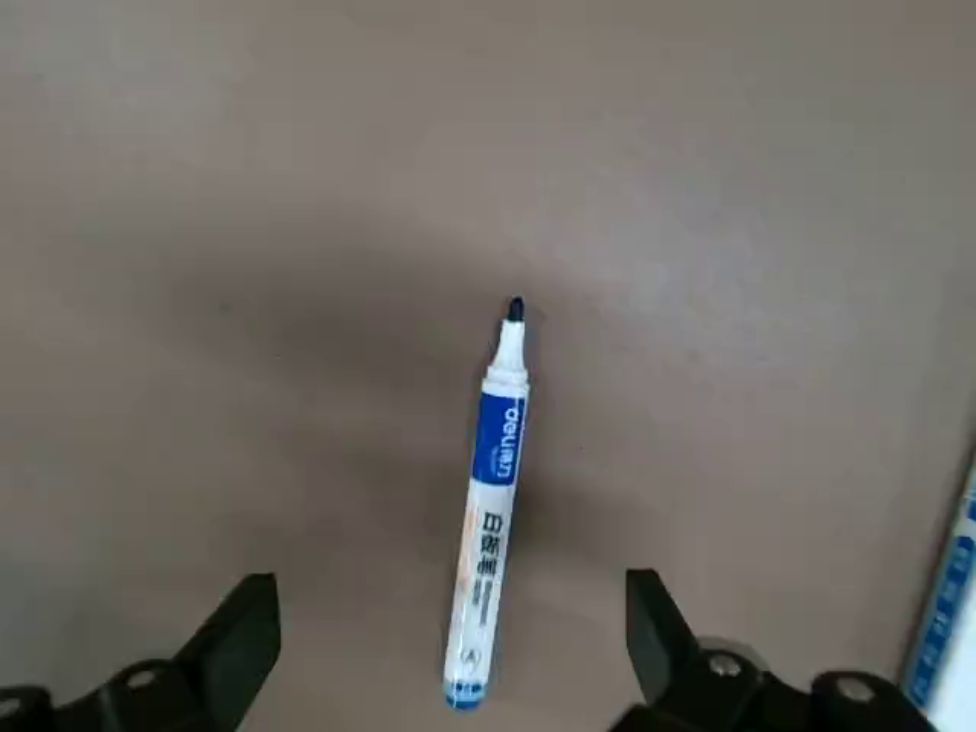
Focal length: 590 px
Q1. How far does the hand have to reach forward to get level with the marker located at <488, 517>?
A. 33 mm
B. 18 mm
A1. A. 33 mm

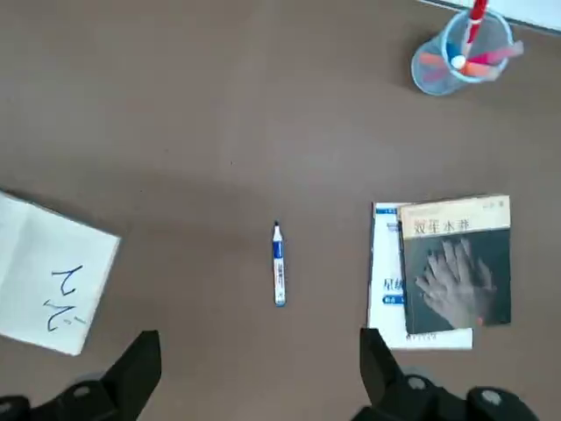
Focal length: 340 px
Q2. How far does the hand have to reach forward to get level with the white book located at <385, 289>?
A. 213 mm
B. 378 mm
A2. B. 378 mm

